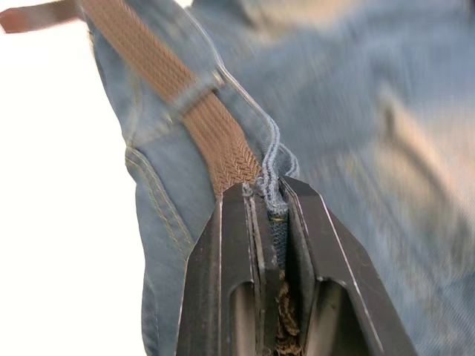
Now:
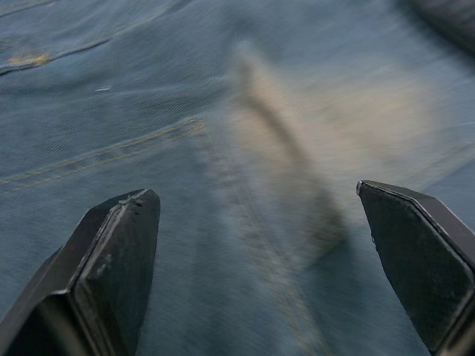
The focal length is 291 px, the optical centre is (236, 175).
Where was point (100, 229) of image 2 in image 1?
on the gripper
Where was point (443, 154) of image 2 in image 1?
out of view
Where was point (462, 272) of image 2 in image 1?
on the gripper
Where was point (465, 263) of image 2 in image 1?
on the gripper
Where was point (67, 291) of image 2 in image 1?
on the gripper
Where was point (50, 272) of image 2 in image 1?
on the gripper
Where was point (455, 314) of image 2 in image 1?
on the gripper
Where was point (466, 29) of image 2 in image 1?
out of view
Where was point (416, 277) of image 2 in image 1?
on the gripper
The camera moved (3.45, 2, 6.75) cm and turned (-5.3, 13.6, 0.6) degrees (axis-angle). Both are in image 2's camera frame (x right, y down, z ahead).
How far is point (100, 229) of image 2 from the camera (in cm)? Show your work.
Match in image 1: it moves with the camera, so can't triangulate
Estimated depth ~ 6.6 cm
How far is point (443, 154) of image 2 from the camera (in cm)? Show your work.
Match in image 1: out of view, so can't triangulate
Estimated depth ~ 13.9 cm
